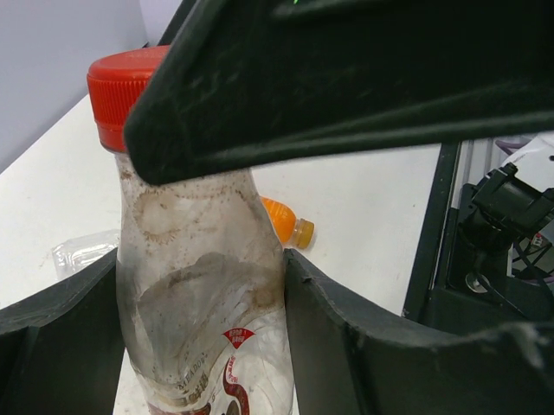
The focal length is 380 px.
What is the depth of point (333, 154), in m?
0.065
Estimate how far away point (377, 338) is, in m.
0.062
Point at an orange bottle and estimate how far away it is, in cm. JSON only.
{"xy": [293, 229], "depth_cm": 53.4}
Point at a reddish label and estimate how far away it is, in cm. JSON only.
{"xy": [238, 335], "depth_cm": 11.2}
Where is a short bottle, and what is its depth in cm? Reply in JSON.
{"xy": [200, 252], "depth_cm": 9.9}
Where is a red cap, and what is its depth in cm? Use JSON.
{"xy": [120, 73], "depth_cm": 7.7}
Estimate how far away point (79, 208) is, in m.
0.622
